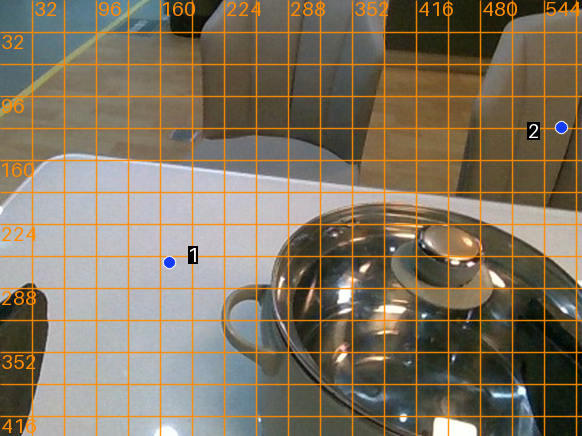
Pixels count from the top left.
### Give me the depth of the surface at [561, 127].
126.5 cm

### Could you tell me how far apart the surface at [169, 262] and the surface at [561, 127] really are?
95.4 cm

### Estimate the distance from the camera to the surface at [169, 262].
68.5 cm

